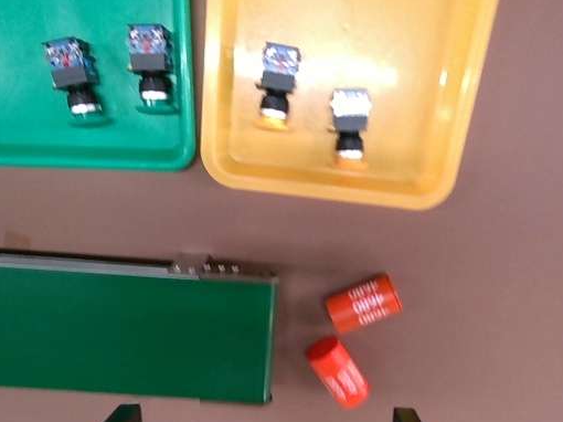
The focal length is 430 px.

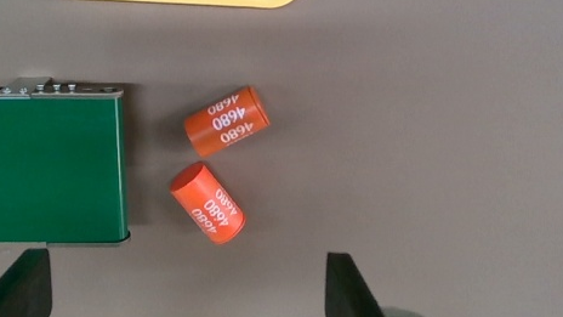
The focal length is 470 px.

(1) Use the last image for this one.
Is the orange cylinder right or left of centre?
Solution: left
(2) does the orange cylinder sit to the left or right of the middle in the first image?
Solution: right
